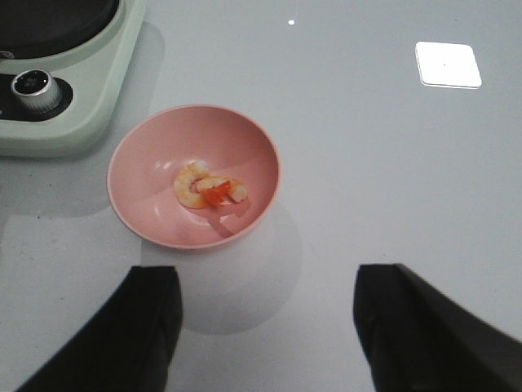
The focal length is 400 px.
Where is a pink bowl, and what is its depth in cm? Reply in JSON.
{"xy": [182, 135], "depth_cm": 35.6}
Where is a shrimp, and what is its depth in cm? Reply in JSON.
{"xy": [196, 171], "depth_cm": 35.7}
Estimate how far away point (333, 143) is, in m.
0.41
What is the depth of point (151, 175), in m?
0.35
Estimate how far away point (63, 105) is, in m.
0.34
